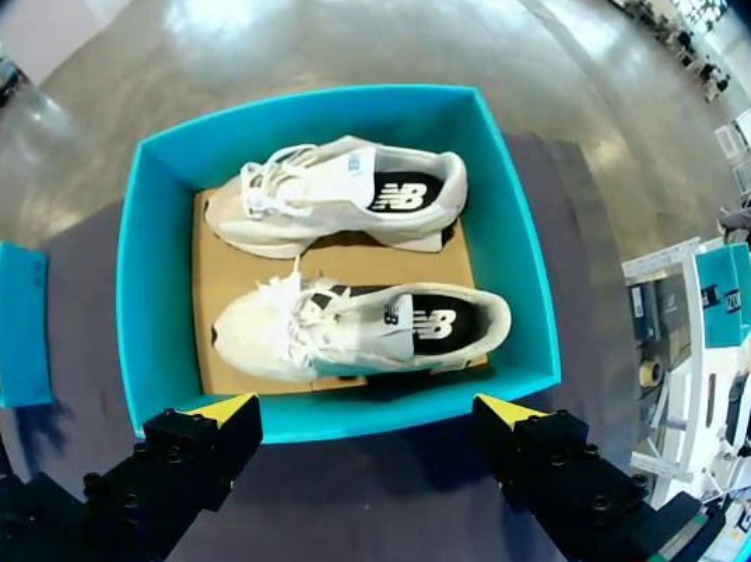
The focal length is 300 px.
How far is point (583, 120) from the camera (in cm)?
140.1
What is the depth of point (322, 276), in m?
0.338
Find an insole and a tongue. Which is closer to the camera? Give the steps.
Insole: pixel (402, 192), depth: about 30.5 cm
Tongue: pixel (381, 332), depth: about 22.2 cm
Comparison: 22.2 < 30.5
Closer: tongue
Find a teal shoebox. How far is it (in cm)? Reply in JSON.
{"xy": [195, 157], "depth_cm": 27.2}
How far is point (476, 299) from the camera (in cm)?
24.3
